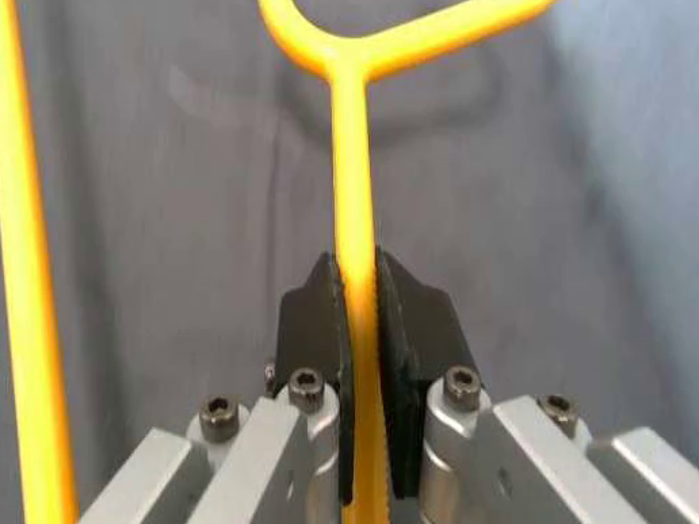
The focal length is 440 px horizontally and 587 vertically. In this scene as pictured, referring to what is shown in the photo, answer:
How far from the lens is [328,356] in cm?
9.5

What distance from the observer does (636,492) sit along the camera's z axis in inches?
2.76

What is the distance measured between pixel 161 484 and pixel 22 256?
84 mm

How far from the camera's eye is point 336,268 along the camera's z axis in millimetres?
125

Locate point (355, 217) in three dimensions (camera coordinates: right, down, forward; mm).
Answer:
(2, -10, 132)

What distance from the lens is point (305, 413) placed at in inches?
3.31

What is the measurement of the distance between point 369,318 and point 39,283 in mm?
92

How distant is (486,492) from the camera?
79mm

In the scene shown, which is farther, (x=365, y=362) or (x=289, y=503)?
(x=365, y=362)

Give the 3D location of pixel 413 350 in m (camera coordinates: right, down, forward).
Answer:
(0.014, 0.015, 0.098)

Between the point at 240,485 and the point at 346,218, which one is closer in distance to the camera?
the point at 240,485

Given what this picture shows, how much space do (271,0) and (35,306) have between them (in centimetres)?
10.7

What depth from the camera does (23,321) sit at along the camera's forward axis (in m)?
0.110

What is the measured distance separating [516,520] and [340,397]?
0.036m

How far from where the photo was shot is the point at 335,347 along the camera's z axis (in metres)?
0.098

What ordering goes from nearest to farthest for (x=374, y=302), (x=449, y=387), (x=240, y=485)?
(x=240, y=485) → (x=449, y=387) → (x=374, y=302)

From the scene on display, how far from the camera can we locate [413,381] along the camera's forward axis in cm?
9.3

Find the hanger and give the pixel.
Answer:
(352, 164)
